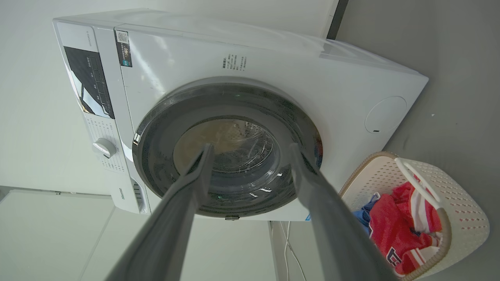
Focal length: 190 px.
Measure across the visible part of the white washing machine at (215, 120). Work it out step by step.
Physical size ≈ 81.7 cm
Edges: (78, 102), (385, 144)
Size in the image = sqrt((385 - 78)^2 + (144 - 102)^2) = 310 px
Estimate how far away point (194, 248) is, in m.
1.264
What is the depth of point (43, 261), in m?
0.968
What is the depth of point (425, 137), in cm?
48.1
